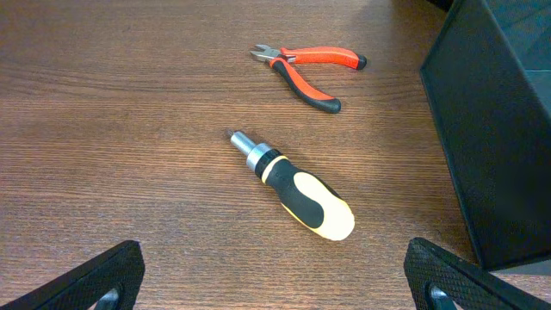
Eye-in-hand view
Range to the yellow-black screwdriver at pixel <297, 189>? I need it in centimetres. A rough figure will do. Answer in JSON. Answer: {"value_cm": 18}
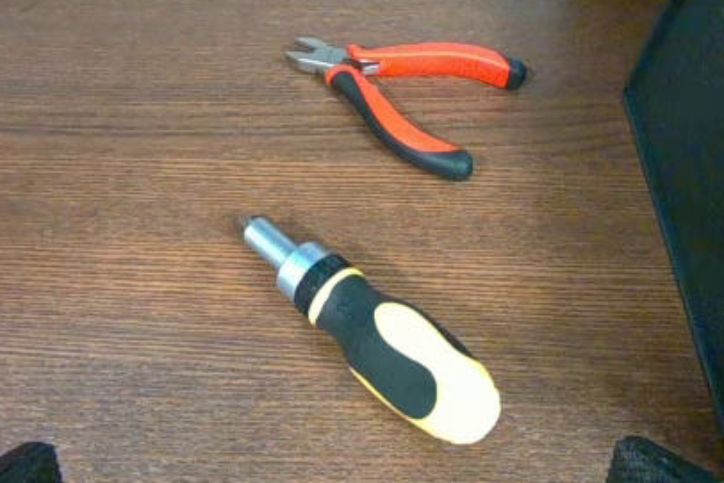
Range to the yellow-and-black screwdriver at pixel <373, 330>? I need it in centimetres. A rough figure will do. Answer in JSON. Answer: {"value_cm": 18}
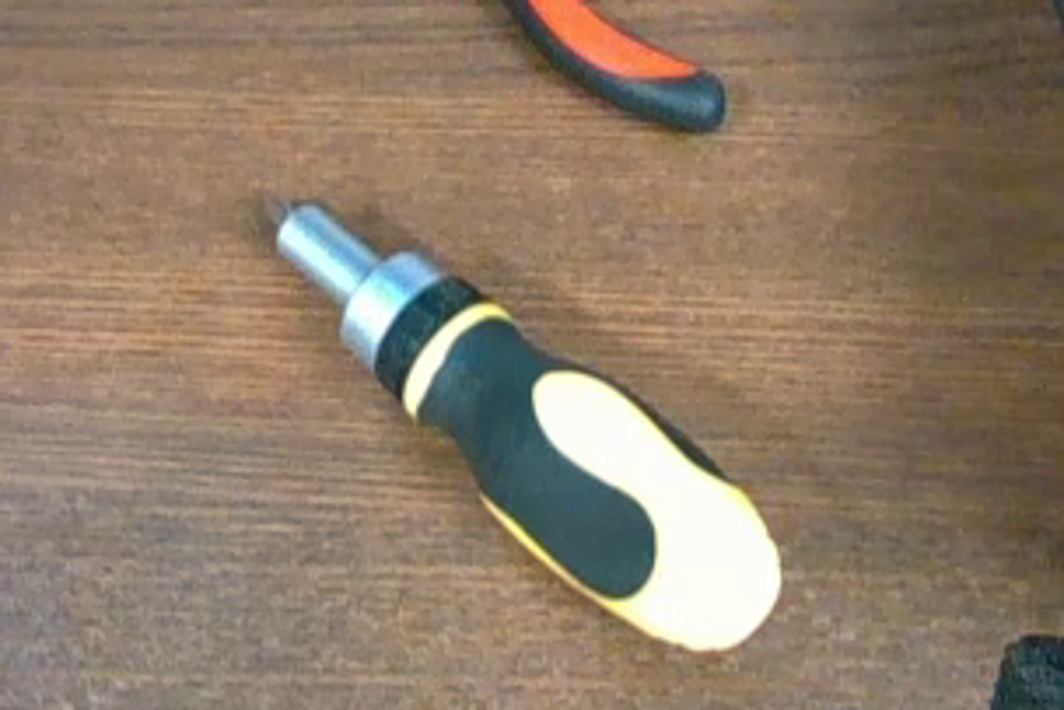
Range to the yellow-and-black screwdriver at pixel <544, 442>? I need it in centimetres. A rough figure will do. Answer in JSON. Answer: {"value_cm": 18}
